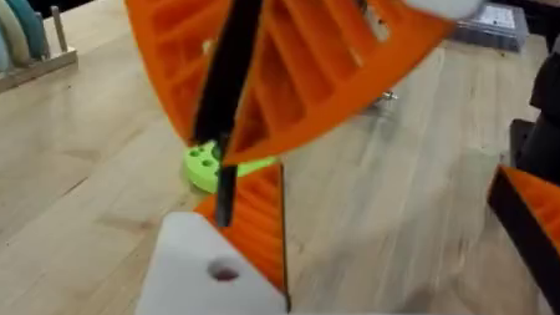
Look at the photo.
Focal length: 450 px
Can you tell how far the surface at (373, 186) is from the camera (metres)? Answer: 0.451 metres.
Can you tell how far the surface at (463, 74) is from the camera (metres)? Answer: 0.688 metres.
Can you tell how far the surface at (23, 66) is from the camera (metres)? Answer: 0.553 metres.
Can you tell how far the surface at (471, 81) is from the camera (metres)? Answer: 0.669 metres.
Can you tell how far the surface at (467, 222) is from the camera (metres)? Answer: 0.420 metres.
Can you tell how far the surface at (269, 86) is from the camera (metres)? Answer: 0.116 metres.
